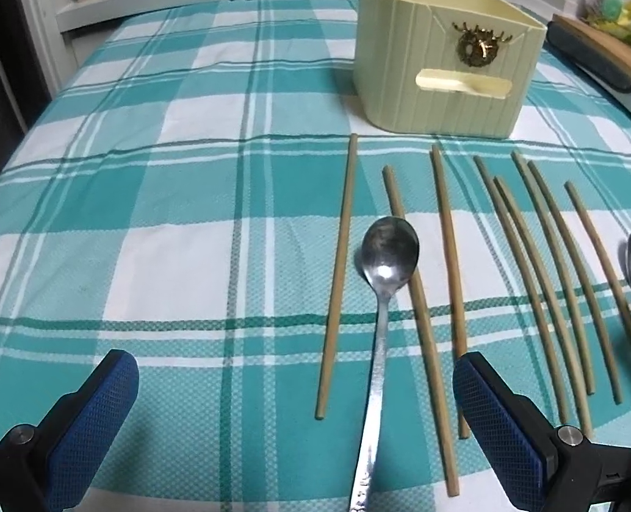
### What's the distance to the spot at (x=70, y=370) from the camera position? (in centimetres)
17.4 cm

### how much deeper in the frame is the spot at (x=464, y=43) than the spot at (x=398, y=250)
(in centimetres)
3.5 cm

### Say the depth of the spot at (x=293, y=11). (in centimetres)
56.0 cm

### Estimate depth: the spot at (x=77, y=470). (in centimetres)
6.4 cm

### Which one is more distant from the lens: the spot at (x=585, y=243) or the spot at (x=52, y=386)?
the spot at (x=585, y=243)

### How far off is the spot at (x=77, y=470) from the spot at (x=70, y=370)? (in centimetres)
13.9 cm

